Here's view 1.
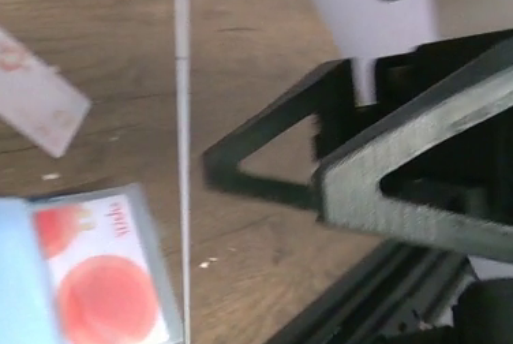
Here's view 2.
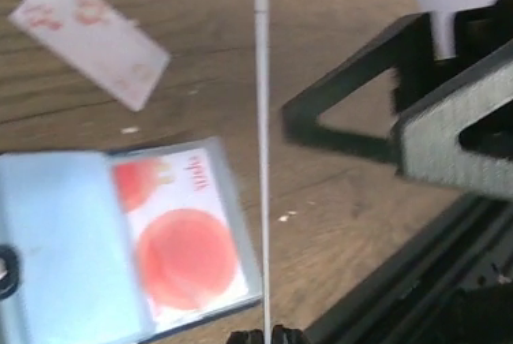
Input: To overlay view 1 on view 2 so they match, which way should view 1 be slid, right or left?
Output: Right.
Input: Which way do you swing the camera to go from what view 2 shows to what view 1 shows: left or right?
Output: Right.
